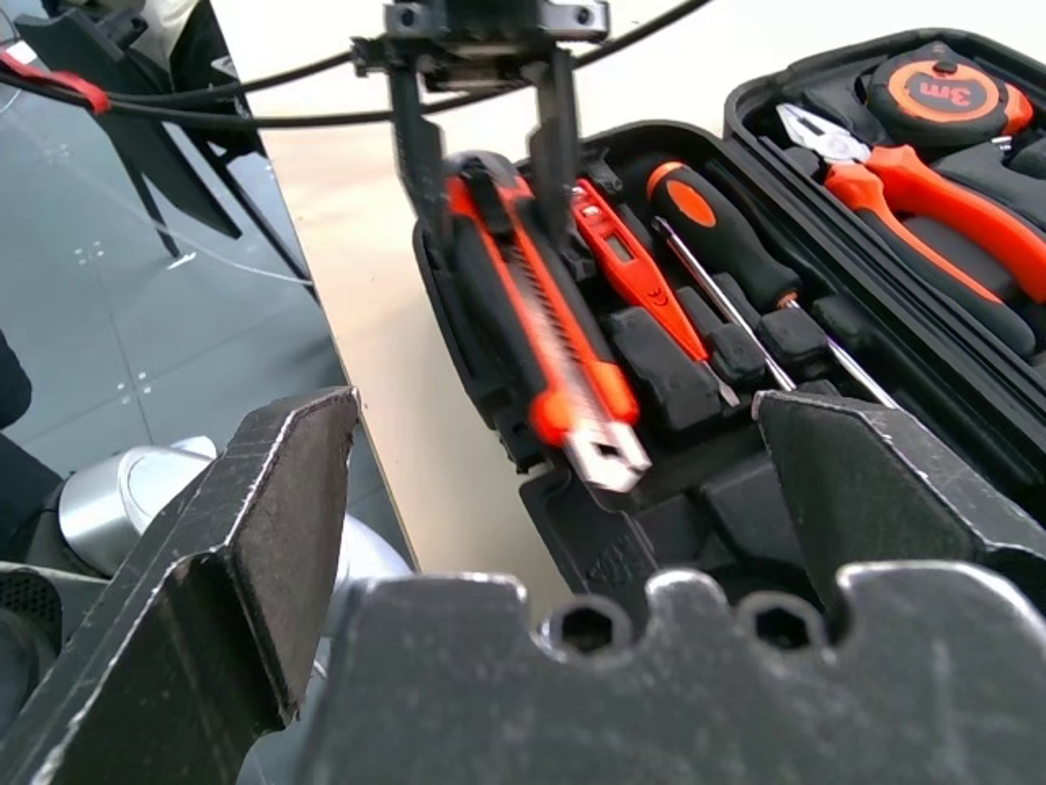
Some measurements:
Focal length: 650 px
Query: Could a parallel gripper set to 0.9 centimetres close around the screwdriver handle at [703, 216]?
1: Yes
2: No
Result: 2
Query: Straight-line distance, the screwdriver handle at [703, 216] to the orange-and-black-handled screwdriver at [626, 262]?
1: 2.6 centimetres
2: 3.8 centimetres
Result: 2
